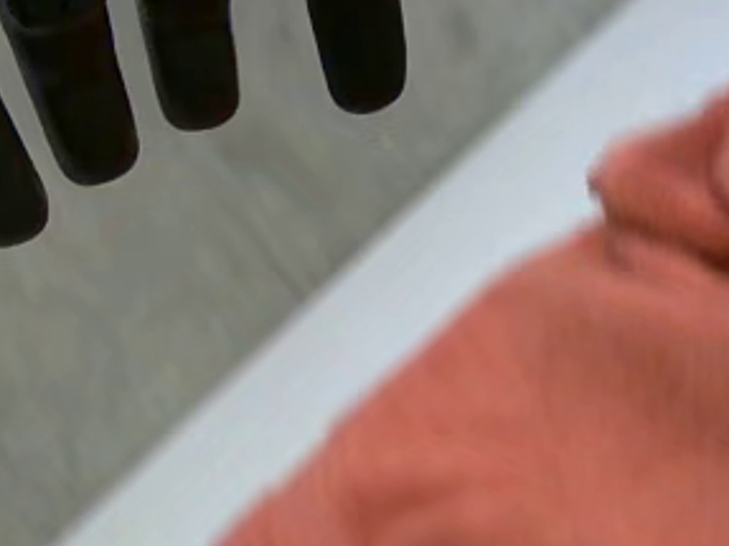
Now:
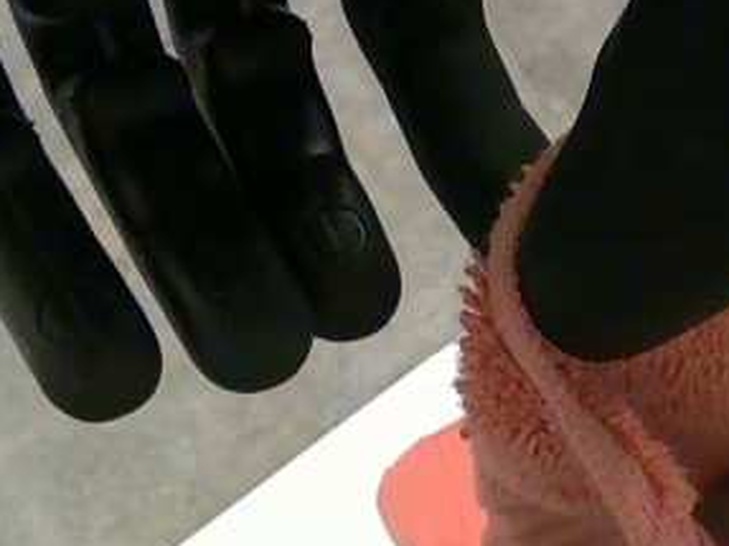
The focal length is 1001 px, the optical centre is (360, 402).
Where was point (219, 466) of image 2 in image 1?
out of view
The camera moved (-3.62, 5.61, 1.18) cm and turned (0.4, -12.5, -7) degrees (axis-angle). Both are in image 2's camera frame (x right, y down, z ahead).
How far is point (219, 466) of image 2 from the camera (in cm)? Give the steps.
Same point in image 1: out of view, so can't triangulate
Depth by eye: about 67.0 cm
